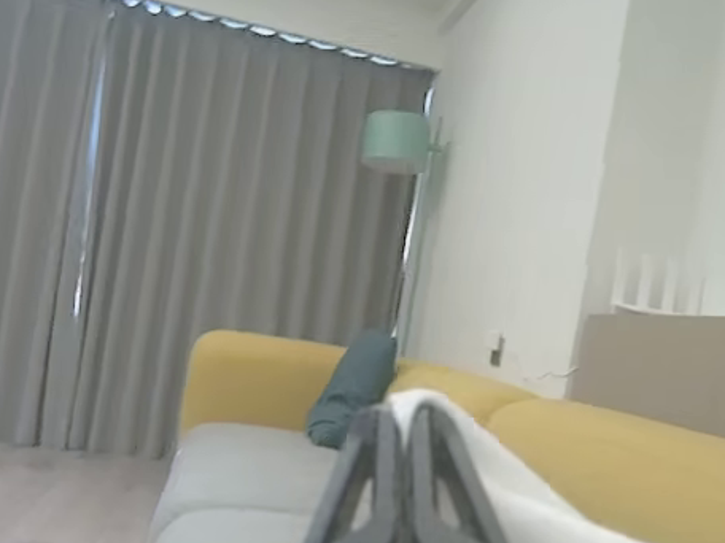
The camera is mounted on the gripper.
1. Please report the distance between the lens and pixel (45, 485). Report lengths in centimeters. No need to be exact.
282 centimeters
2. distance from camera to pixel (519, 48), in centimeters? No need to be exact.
283 centimeters
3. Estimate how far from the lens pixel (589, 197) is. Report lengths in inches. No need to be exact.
80 inches
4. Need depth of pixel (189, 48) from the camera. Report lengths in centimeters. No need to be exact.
374 centimeters
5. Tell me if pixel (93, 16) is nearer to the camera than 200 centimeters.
no
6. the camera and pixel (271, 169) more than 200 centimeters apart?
yes
